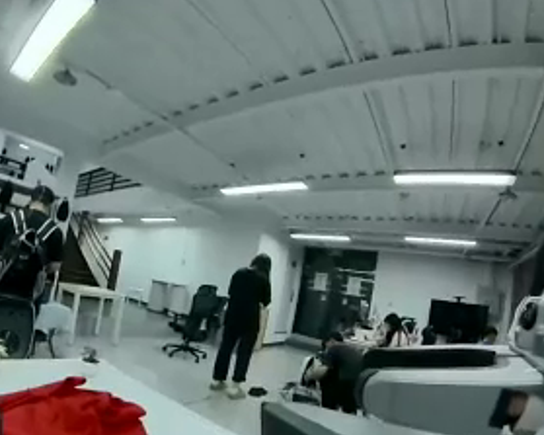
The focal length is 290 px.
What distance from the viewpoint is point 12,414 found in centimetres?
26.3

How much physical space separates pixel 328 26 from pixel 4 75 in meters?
3.024

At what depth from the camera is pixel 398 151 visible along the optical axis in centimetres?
352.1

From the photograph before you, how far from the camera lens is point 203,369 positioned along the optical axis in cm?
356.0

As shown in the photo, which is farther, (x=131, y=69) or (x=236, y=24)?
(x=131, y=69)

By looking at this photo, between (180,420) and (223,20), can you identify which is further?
(223,20)

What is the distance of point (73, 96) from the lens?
8.772 ft

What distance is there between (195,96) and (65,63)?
1.299 metres

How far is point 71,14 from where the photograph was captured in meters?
1.306

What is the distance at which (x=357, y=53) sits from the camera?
222.1cm

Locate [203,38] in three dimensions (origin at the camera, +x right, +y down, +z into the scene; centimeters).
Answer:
(-41.4, -137.3, 210.0)

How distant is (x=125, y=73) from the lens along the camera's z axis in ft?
7.955

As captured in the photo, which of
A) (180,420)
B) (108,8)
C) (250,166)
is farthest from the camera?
(250,166)

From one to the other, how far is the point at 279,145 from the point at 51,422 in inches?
144.99

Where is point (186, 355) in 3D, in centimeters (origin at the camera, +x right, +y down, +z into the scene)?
(-115.8, 205.5, 395.0)

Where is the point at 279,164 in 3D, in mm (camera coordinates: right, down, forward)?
(122, -729, 4301)

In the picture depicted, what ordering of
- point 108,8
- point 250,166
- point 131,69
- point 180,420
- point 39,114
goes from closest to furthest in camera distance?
point 180,420 < point 108,8 < point 131,69 < point 39,114 < point 250,166

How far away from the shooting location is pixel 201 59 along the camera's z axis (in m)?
2.330

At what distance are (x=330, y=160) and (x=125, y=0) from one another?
2.946 metres

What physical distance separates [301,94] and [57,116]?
2.939 meters

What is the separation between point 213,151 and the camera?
13.131ft

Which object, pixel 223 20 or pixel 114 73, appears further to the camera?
pixel 114 73

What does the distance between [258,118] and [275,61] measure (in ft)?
2.838
